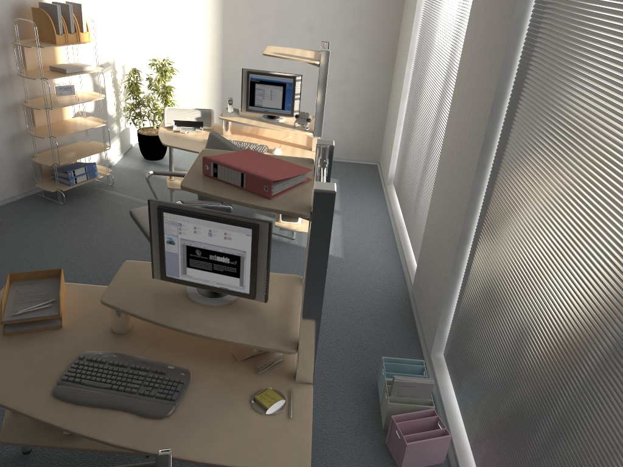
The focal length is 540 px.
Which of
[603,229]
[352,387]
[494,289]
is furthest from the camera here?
[352,387]

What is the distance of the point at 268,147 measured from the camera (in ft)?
15.1

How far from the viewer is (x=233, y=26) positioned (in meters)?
5.93

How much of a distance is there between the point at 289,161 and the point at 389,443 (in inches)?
62.2

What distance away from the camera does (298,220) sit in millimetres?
4653

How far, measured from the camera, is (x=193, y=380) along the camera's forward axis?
210 cm

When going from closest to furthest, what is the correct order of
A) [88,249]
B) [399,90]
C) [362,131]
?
1. [88,249]
2. [399,90]
3. [362,131]

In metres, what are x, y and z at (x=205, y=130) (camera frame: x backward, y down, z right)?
(-4.86, -0.93, -0.96)

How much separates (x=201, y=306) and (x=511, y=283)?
136cm

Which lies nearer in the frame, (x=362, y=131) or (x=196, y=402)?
(x=196, y=402)

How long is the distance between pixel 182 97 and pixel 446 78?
3506mm

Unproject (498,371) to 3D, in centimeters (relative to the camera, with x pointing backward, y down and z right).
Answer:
(-247, 63, 86)

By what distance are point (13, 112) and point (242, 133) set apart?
77.9 inches

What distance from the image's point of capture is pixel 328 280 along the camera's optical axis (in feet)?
13.7

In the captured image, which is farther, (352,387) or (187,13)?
(187,13)

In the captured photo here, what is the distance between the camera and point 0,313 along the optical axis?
2218mm

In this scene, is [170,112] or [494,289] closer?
[494,289]

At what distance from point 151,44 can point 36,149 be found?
1944 mm

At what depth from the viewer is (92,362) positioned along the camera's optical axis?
83.0 inches

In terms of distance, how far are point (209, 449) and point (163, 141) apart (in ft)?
10.5

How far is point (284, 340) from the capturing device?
212 centimetres

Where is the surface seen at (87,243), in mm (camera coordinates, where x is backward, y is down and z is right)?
(-4357, 81, -1811)

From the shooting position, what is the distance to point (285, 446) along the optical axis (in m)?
1.86
